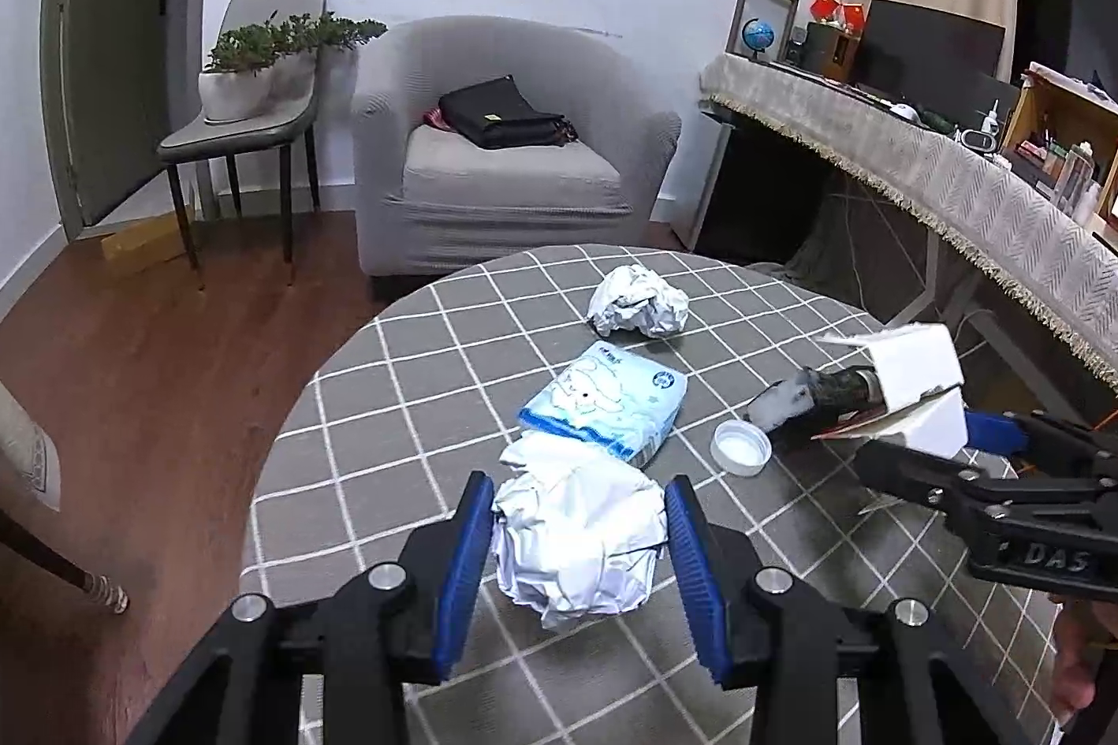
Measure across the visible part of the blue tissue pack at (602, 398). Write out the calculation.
Real size ≈ 6.1 cm
Endpoints: (552, 381), (674, 422)
Size in pixels = √((674 − 552)² + (422 − 381)²) = 129 px
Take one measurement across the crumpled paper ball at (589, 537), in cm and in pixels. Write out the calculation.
Real size ≈ 3.7 cm
Endpoints: (498, 522), (659, 550)
Size in pixels = √((659 − 498)² + (550 − 522)²) = 163 px
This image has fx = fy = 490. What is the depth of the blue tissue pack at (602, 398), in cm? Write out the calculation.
Distance = focal length × real size ÷ size in pixels = 490 × 6.1 ÷ 129 = 23.2 cm
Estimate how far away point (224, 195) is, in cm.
130.5
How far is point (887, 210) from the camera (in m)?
1.271
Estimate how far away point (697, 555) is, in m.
0.086
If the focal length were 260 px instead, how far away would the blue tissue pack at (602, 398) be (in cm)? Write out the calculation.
Distance = focal length × real size ÷ size in pixels = 260 × 6.1 ÷ 129 = 12.3 cm
